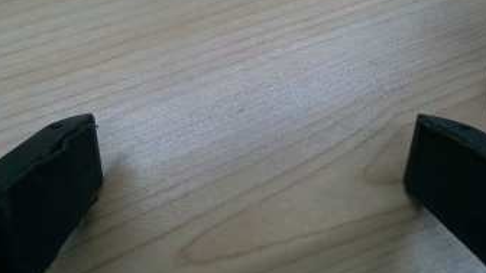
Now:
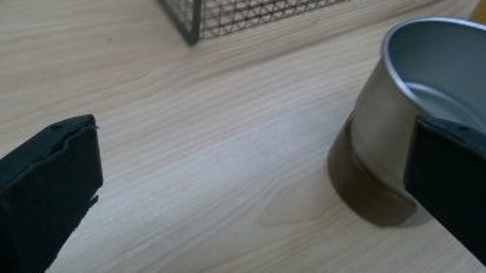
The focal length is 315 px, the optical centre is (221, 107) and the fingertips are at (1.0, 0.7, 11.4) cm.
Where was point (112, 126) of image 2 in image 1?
[134, 9]
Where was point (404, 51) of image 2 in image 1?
out of view
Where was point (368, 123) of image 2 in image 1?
out of view
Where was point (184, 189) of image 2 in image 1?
[241, 111]
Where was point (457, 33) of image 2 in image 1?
out of view
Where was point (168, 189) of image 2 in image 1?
[215, 109]
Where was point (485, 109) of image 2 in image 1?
out of view
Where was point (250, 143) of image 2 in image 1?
[353, 47]
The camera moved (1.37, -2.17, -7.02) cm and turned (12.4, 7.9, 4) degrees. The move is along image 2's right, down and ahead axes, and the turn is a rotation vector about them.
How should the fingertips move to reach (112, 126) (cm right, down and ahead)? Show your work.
Same point in image 1: (134, 9)
Lens distortion: small
Without the rotation = (134, 9) rotated by (-12.4, -7.9, -4) degrees = (85, 85)
Disparity in y = 85 - 126 = -41 px
Pixels from centre = 85 - 107 = -22 px
Depth = (focal length · move down - pixels from centre · move ahead) / disparity = (315 · (-2.17) - (-22) · (-7.02)) / (-41) = (-683.55 - 154.44) / (-41) = -837.99 / (-41) = 20.4 cm
Right of the camera = (x - centre x) · depth / focal length = (112 - 221) · 20.4 / 315 = -7.1 cm
Down from the camera = (y - centre y) · depth / focal length = (126 - 107) · 20.4 / 315 = 1.2 cm
From the fingertips = (right, down, depth) - fingertips = (-7.1, 1.2, 20.4) - (1.0, 0.7, 11.4) = (-8.1, 0.5, 9.0) cm
Between the fingers? no
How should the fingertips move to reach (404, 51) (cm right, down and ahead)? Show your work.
Same point in image 1: out of view, so can't triangulate
Estimated depth ≈ 16.0 cm
Right of the camera = (x - centre x) · depth / focal length = (404 - 221) · 16.0 / 315 = 9.3 cm
Down from the camera = (y - centre y) · depth / focal length = (51 - 107) · 16.0 / 315 = -2.8 cm
From the fingertips = (right, down, depth) - fingertips = (9.3, -2.8, 16.0) - (1.0, 0.7, 11.4) = (8.3, -3.5, 4.6) cm
Between the fingers? no
